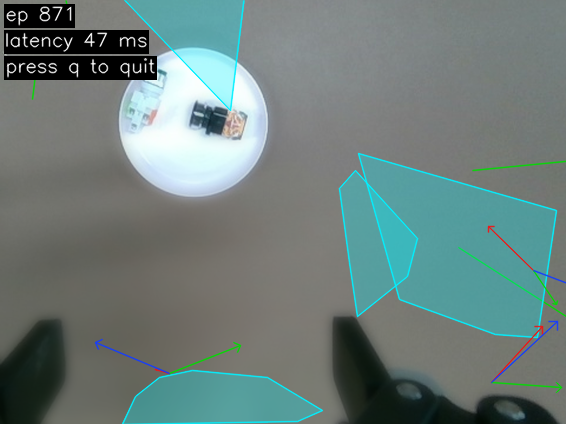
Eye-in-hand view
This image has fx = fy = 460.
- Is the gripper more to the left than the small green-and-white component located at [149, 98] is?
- No
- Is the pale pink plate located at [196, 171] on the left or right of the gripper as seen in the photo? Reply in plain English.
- The pale pink plate located at [196, 171] lies to the gripper's left.
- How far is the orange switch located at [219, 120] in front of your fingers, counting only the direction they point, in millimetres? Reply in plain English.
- Moving straight along its axis, the tool tip reaches the level of the orange switch located at [219, 120] after 417 millimeters.
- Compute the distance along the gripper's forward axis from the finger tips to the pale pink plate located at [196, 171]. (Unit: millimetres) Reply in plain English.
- Measured along the approach axis, the fingertips are short of the pale pink plate located at [196, 171] by 429 millimeters.
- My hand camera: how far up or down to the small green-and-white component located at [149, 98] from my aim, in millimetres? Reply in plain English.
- According to the wrist camera, the small green-and-white component located at [149, 98] sits relative to the claw's center line at 89 millimeters up.
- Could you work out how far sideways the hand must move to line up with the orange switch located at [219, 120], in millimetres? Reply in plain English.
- The horizontal offset in the image from the tool tip to the orange switch located at [219, 120] is 5 millimeters to the right.
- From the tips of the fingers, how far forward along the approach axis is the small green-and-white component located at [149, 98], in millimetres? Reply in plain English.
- Counting only the direction the gripper points, the small green-and-white component located at [149, 98] is ahead of the jaw tips by 395 millimeters.
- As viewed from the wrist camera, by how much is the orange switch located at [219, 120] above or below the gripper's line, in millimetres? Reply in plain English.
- In the wrist view, the vertical jog that puts the tool tip in line with the orange switch located at [219, 120] is 62 millimeters up.
